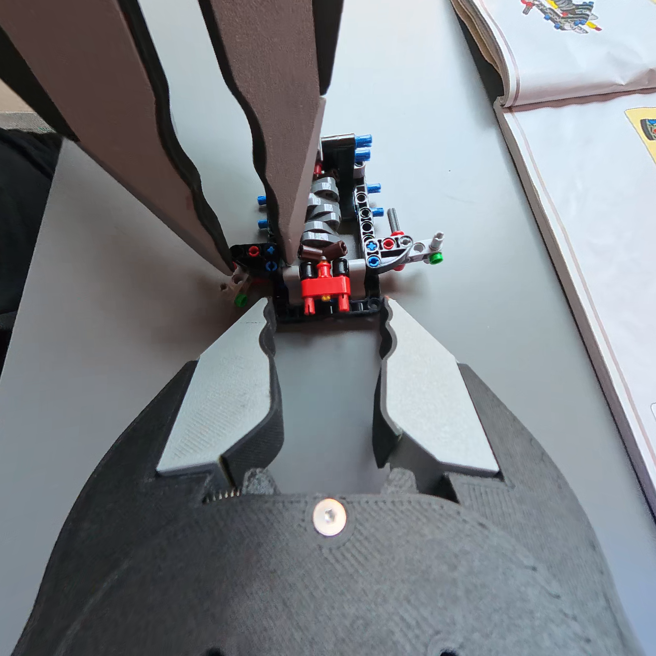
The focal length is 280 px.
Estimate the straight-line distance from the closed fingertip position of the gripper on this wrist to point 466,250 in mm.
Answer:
89

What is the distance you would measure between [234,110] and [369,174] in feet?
0.330

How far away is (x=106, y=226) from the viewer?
162 millimetres

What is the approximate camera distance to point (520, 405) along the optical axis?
0.143 metres

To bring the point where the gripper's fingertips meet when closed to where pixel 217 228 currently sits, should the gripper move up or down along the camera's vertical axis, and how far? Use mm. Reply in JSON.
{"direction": "up", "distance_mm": 25}

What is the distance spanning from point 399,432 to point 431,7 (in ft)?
1.015

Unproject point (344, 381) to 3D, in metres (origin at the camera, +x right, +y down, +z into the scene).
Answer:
(0.009, 0.028, 0.144)

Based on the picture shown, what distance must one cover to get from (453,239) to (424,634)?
0.557 feet

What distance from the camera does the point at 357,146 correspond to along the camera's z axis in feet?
0.449

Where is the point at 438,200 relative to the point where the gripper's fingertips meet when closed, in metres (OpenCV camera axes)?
(0.069, -0.065, 0.017)

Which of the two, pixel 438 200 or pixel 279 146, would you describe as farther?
pixel 438 200

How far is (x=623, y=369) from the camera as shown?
143mm

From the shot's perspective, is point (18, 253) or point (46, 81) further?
point (18, 253)

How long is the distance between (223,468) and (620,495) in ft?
0.612

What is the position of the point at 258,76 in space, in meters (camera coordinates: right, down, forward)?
(-0.019, -0.068, 0.075)

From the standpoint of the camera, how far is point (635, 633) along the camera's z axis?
0.398ft

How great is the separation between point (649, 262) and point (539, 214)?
6.5 centimetres

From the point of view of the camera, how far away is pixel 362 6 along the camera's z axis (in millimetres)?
207

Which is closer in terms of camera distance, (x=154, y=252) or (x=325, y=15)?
(x=325, y=15)

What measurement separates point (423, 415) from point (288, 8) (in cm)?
10.8

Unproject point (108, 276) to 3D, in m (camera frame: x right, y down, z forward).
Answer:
(-0.124, -0.029, 0.155)

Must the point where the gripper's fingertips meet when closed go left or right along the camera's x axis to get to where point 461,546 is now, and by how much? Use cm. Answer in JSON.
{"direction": "right", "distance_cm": 2.3}

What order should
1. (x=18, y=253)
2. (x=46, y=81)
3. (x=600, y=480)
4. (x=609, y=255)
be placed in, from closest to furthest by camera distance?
(x=46, y=81) < (x=600, y=480) < (x=609, y=255) < (x=18, y=253)

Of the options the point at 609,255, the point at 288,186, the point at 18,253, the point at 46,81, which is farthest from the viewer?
the point at 18,253

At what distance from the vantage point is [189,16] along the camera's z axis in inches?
7.93

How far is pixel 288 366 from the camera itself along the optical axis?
146 millimetres

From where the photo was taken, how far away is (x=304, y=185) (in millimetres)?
103
